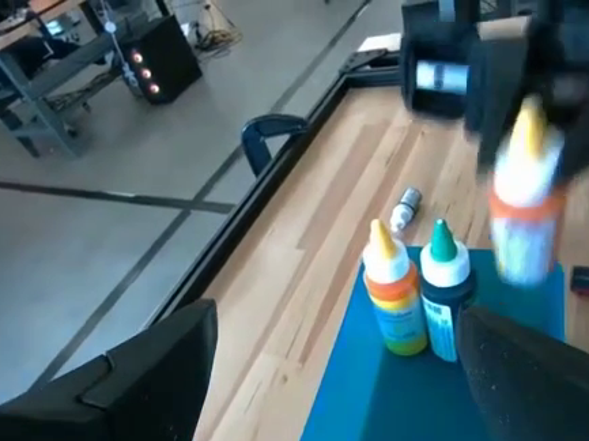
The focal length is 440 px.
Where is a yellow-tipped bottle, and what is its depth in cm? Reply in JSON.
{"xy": [389, 267], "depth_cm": 26.8}
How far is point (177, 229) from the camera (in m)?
2.115
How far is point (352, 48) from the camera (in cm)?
307.8
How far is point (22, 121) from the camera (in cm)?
341.4
